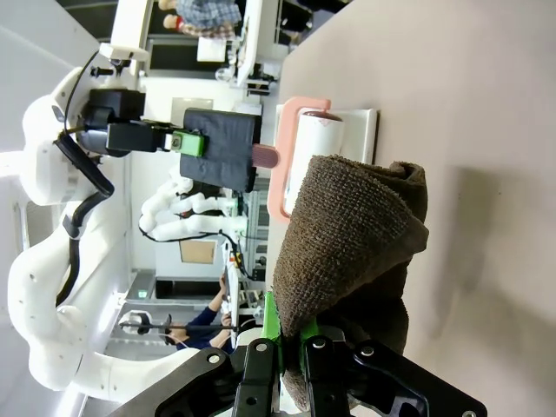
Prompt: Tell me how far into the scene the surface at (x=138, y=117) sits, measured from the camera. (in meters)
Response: 0.371 m.

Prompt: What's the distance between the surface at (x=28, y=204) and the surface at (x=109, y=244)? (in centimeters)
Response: Estimated: 247.8 cm.

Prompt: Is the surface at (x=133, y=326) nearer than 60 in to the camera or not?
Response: No

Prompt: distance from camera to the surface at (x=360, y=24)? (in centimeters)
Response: It's roughly 33.9 cm from the lens.

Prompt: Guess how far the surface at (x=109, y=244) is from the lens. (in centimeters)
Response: 454.4 cm.

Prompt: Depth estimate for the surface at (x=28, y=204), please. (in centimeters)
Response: It's 217.7 cm away.

